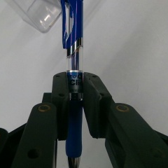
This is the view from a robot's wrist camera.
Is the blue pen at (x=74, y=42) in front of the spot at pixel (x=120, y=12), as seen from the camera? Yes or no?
Yes.
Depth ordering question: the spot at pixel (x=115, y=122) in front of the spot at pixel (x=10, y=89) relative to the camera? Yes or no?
Yes.
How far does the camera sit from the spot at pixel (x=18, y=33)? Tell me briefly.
Maybe 22.1 cm.
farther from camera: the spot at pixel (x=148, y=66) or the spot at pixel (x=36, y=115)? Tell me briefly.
I'd go with the spot at pixel (x=148, y=66).
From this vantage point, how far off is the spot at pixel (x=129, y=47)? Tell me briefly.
The spot at pixel (x=129, y=47) sits about 17.6 cm away.
